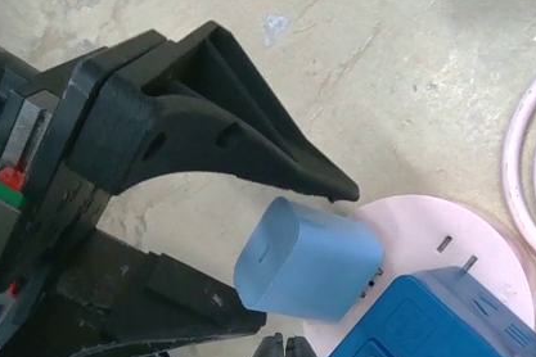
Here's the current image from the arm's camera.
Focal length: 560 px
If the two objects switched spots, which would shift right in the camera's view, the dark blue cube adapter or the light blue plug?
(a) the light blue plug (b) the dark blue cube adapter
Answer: (a) the light blue plug
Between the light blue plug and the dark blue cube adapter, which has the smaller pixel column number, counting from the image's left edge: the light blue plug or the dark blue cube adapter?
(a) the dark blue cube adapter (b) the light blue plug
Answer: (b) the light blue plug
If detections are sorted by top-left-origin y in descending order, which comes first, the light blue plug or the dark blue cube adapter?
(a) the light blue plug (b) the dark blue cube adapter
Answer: (b) the dark blue cube adapter
